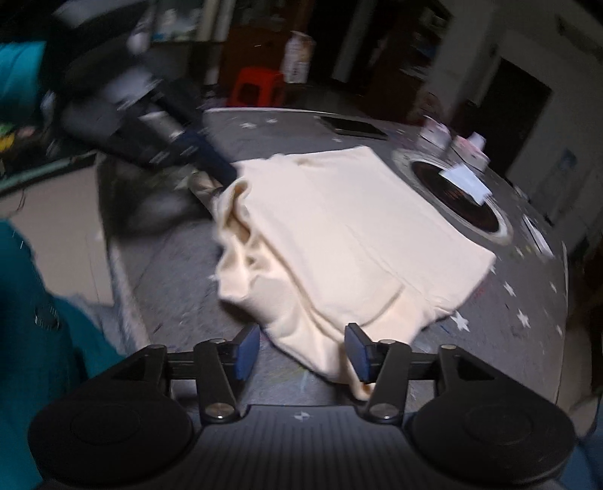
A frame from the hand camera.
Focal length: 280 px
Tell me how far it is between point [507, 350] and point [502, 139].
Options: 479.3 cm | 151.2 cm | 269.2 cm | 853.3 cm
479.3 cm
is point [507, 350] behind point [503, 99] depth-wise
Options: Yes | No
No
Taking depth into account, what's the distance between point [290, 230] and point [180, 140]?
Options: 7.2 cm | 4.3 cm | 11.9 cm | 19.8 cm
11.9 cm
